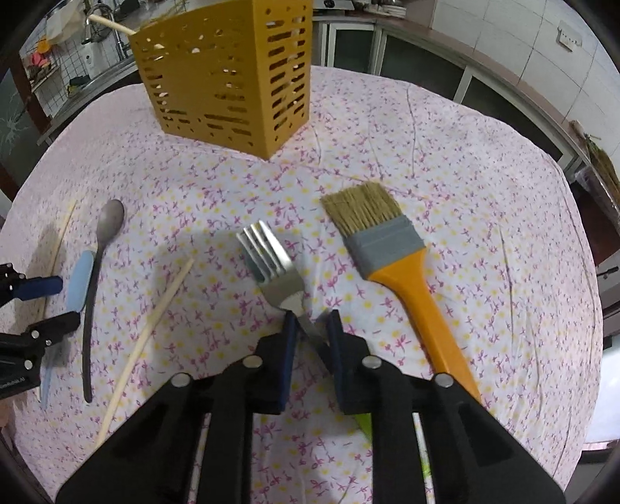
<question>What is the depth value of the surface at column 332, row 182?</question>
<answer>16.5cm.</answer>
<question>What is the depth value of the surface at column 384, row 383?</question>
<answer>6.5cm.</answer>
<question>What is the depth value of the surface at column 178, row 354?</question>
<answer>11.4cm.</answer>
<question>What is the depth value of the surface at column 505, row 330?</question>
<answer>11.5cm.</answer>
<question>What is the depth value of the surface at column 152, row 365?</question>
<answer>10.9cm.</answer>
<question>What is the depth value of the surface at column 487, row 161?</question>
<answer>18.9cm.</answer>
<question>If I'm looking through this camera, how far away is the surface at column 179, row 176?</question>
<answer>17.1cm.</answer>
